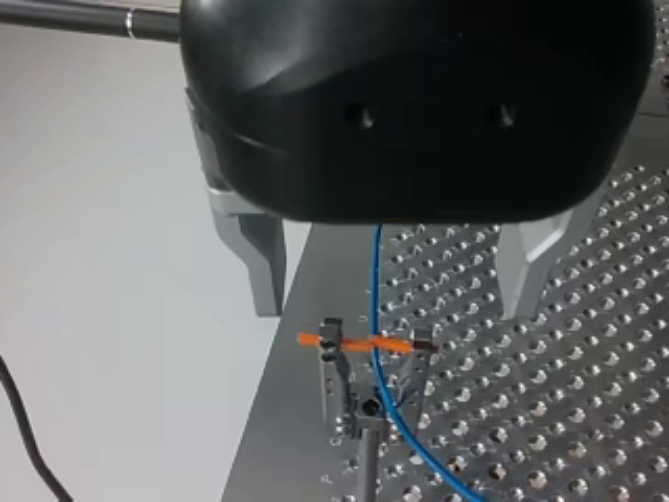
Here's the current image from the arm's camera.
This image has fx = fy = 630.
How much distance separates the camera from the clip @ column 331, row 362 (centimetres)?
18 centimetres
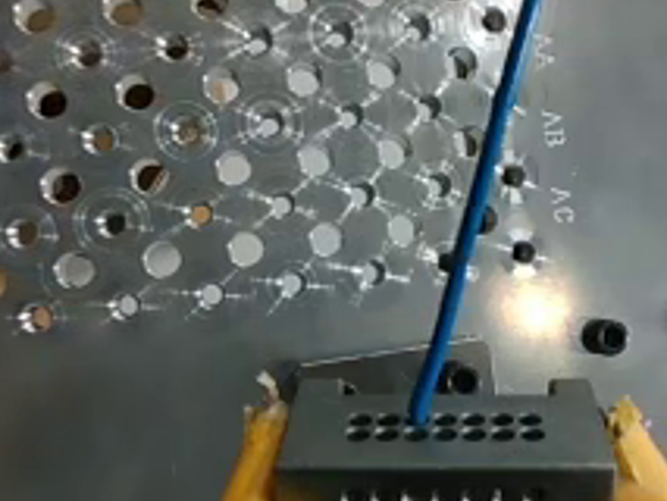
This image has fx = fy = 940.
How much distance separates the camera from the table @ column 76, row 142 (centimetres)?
23 centimetres
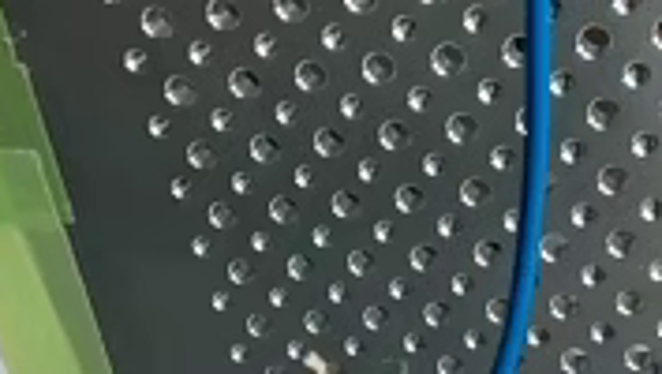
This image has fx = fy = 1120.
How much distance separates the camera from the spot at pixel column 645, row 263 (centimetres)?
32 centimetres
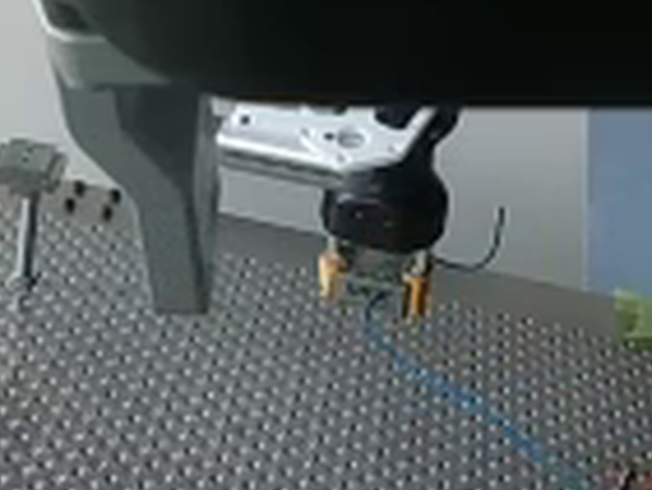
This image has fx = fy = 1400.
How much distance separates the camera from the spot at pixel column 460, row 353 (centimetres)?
102 centimetres
